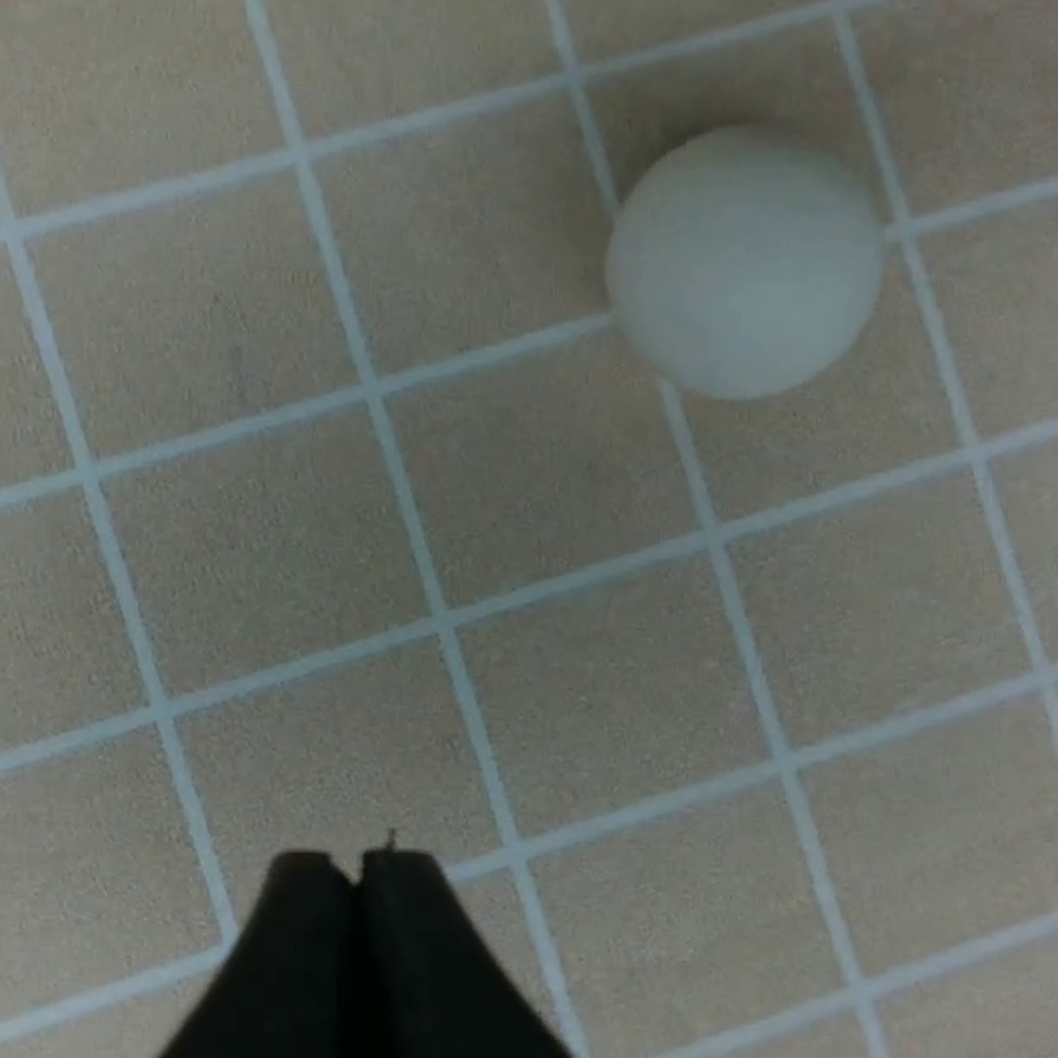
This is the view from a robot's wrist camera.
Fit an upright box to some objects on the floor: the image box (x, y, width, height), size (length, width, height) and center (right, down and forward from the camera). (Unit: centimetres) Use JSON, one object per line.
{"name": "white ball", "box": [606, 126, 279, 273], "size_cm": [3.7, 3.6, 3.6], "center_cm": [2.8, -3.7, 23.4]}

